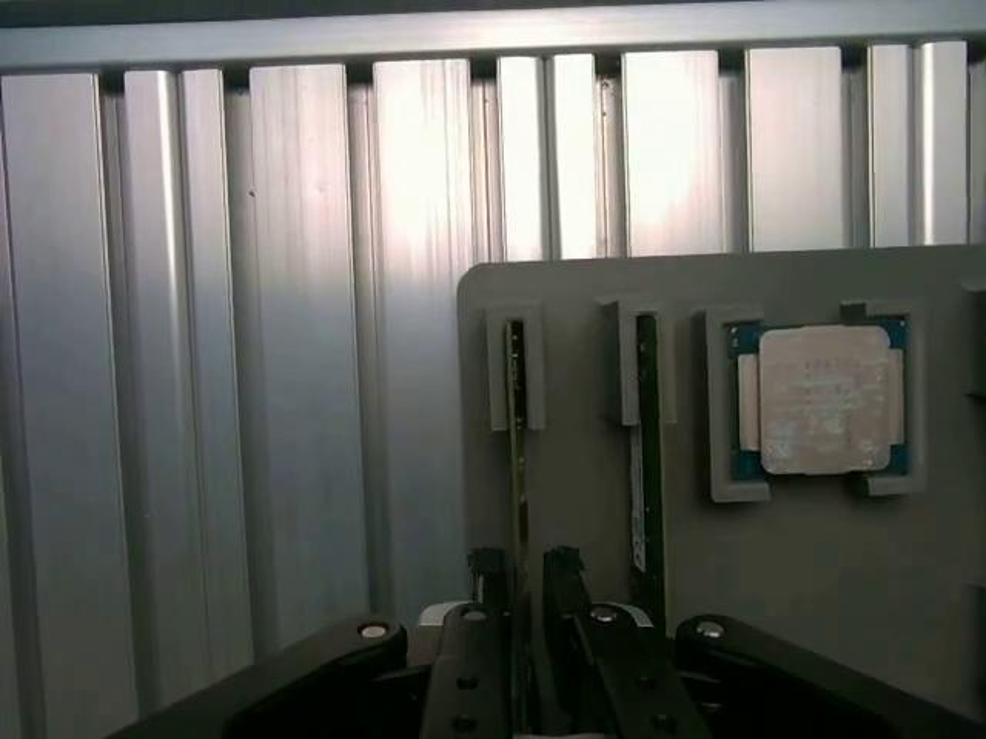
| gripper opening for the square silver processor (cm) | 5 |
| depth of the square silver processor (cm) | 17 |
